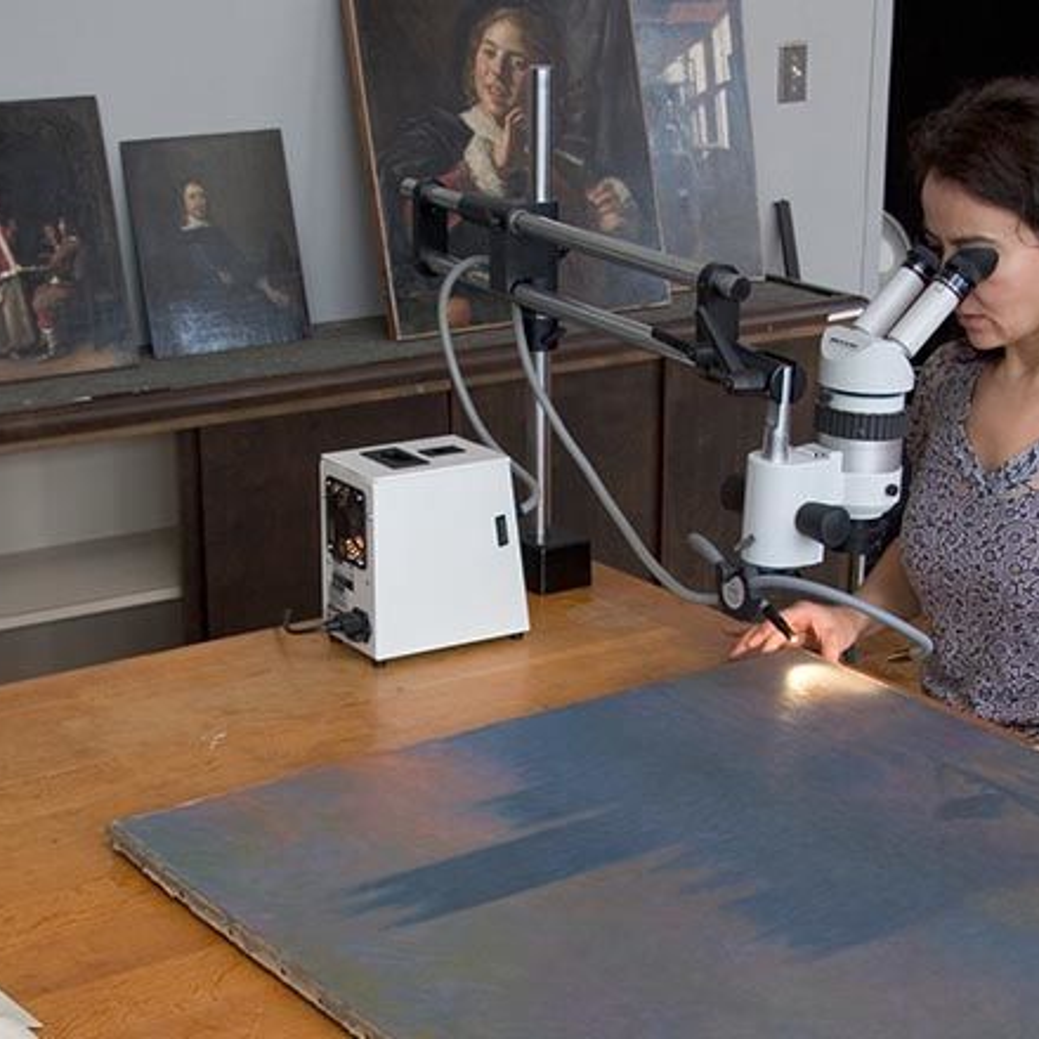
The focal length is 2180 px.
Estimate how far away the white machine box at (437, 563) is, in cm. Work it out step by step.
Edge pixels: (424, 438), (424, 653)
True size ≈ 20.7 cm
Apparent size = 653 - 438 = 215 px
Distance = focal length * true size / apparent size = 2180 * 20.7 / 215 = 209.9 cm
